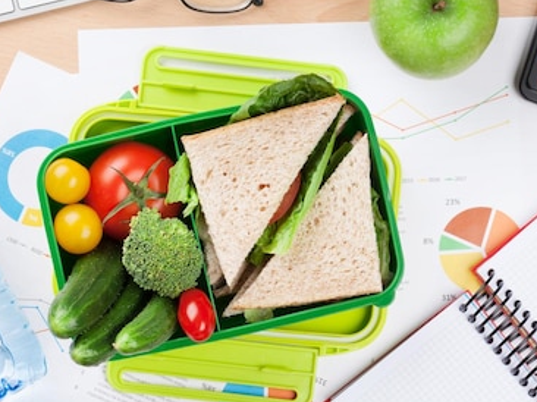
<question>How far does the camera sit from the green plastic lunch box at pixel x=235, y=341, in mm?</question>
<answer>Approx. 705 mm</answer>
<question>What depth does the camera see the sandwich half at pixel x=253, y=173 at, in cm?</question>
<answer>Approx. 63.6 cm</answer>
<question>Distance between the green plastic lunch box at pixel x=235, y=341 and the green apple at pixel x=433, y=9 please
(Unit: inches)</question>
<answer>Approx. 9.2 in</answer>
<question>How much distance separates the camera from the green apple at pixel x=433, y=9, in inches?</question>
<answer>Approx. 25.8 in</answer>
